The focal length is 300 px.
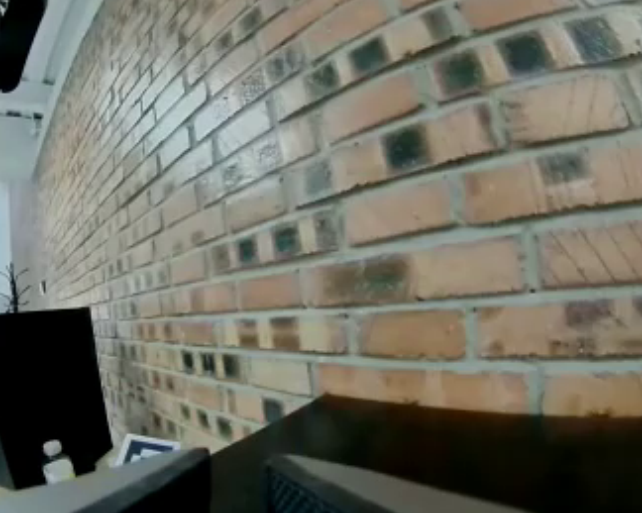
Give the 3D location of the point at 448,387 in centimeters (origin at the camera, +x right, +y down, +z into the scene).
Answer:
(13.3, 12.4, 28.5)

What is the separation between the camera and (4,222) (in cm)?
205.5

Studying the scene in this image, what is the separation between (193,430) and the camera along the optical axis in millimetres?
515

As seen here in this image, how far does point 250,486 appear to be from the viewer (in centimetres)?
15.6

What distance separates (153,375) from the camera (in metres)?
0.605

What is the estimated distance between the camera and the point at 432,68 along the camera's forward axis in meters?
0.297

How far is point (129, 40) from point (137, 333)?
0.856 meters

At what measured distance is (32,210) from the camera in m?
1.787

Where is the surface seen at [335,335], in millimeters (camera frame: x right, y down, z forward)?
(20, 93, 354)

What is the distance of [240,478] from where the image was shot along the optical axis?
0.164 meters

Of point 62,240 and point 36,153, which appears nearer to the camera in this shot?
point 62,240

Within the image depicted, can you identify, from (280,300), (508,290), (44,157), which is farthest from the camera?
(44,157)

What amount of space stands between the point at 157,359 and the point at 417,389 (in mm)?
567

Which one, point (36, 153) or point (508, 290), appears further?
point (36, 153)

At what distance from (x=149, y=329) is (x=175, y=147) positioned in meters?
0.418

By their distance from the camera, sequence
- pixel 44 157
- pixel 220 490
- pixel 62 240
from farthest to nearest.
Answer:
pixel 44 157, pixel 62 240, pixel 220 490

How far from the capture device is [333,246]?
0.358m

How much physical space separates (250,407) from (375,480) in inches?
16.03

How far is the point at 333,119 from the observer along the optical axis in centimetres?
35.7

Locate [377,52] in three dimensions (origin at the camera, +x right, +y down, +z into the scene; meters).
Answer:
(0.074, -0.231, 0.327)

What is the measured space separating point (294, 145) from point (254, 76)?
0.480 feet

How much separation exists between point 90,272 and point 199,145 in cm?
75.3

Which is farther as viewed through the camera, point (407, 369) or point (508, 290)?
point (407, 369)
